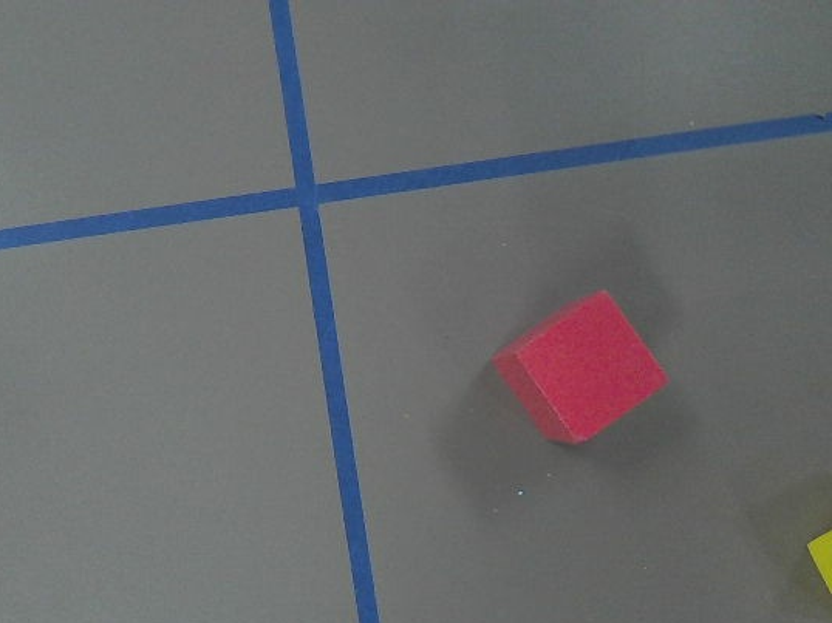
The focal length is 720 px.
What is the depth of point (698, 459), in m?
0.36
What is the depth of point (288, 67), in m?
0.36
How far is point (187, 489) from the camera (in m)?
0.36
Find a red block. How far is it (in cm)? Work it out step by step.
Pixel: (582, 367)
Edge pixels: (526, 408), (634, 331)
Span in the image = √((634 - 526)² + (408 - 331)²) = 133 px
Physical span ≈ 6.0 cm
Distance from the camera = focal length · physical span / span in the image = 720 · 6.0 / 133 = 32.5 cm
